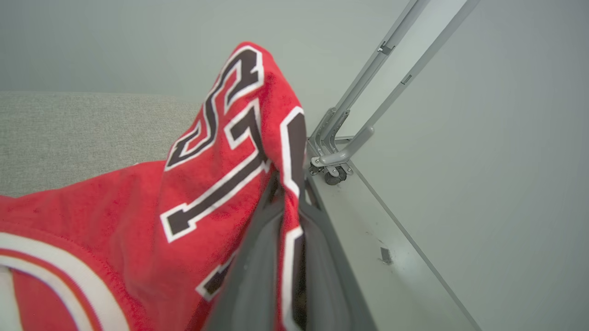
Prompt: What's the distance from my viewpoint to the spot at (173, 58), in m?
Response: 0.485

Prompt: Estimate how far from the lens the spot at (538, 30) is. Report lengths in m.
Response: 0.452

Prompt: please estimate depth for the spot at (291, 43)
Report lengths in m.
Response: 0.602

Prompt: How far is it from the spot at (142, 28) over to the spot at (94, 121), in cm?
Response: 28.5

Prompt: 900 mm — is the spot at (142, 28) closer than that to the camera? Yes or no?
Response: Yes

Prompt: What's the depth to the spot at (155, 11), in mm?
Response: 413

